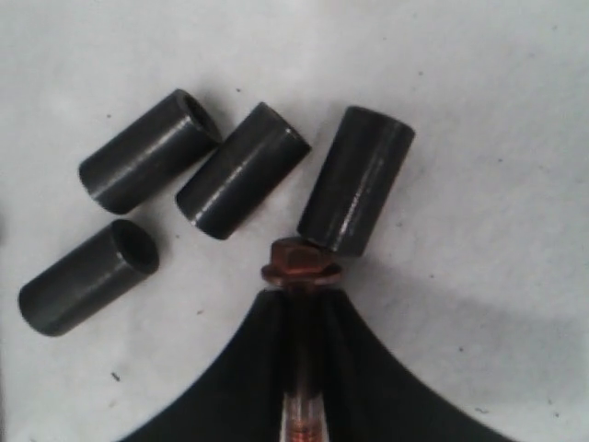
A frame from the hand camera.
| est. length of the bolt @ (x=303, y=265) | 1.6cm. |
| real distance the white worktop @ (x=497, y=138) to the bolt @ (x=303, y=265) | 5.8cm. |
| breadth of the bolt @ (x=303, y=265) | 1.2cm. |
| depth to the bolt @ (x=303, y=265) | 10.6cm. |
